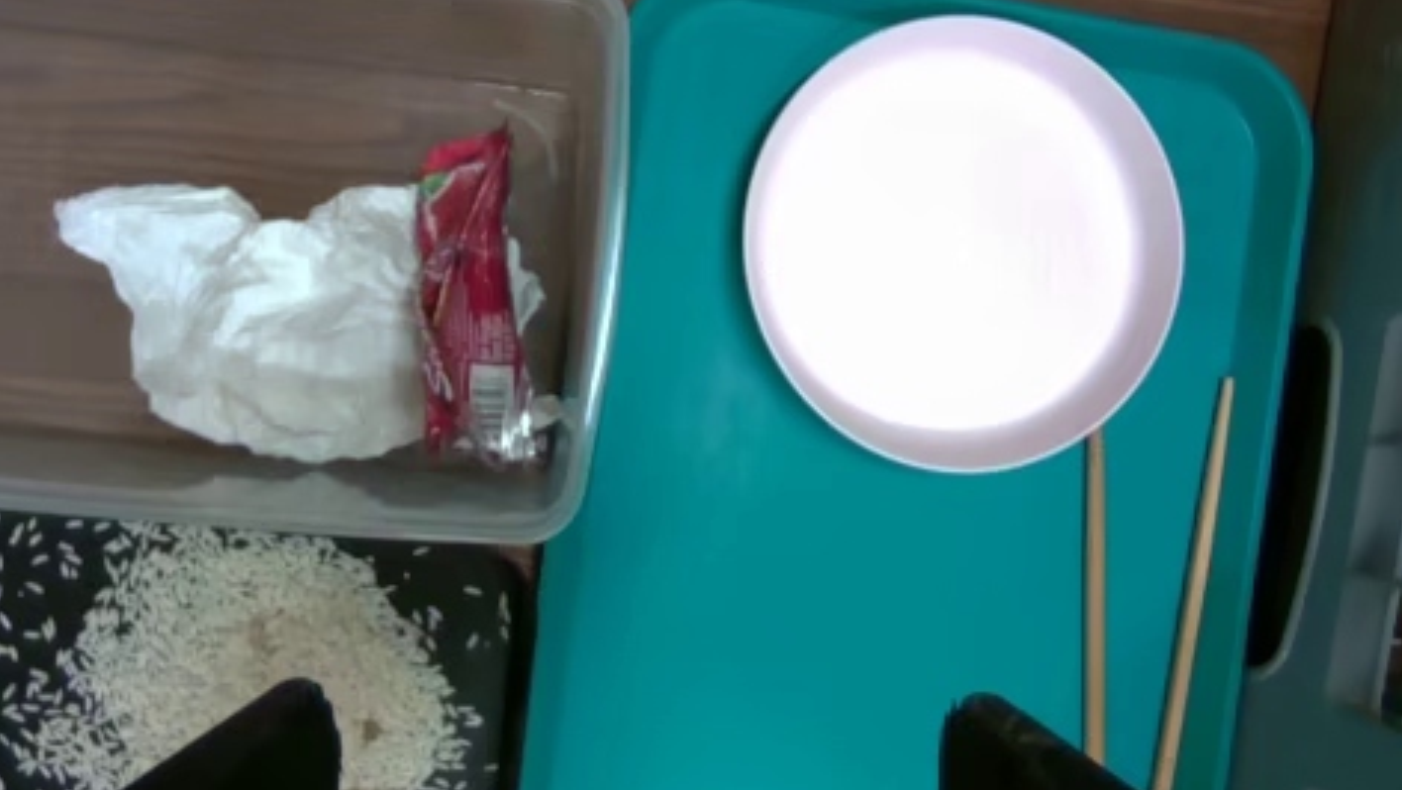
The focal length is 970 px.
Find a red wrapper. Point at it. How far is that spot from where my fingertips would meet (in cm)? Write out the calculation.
Where the fingertips would meet: at (635, 729), depth ≈ 9.5 cm
Red wrapper: at (479, 420), depth ≈ 35.9 cm
Forward = object depth - fingertip depth = 35.9 - 9.5 = 26.4 cm
Right of the fingertips ≈ -6.1 cm
Down from the fingertips ≈ -2.2 cm
Distance = √(forward² + right² + down²) = √(26.4² + (-6.1)² + (-2.2)²) = 27.2 cm
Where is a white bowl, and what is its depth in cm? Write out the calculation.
Position in the image: (960, 194)
Opposite edges: (963, 19), (963, 470)
Apparent size = 470 - 19 = 451 px
Actual size ≈ 18.6 cm
Distance = focal length · actual size / apparent size = 970 · 18.6 / 451 = 40.0 cm
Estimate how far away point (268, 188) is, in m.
0.39
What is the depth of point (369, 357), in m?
0.36
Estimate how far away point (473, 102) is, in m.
0.40
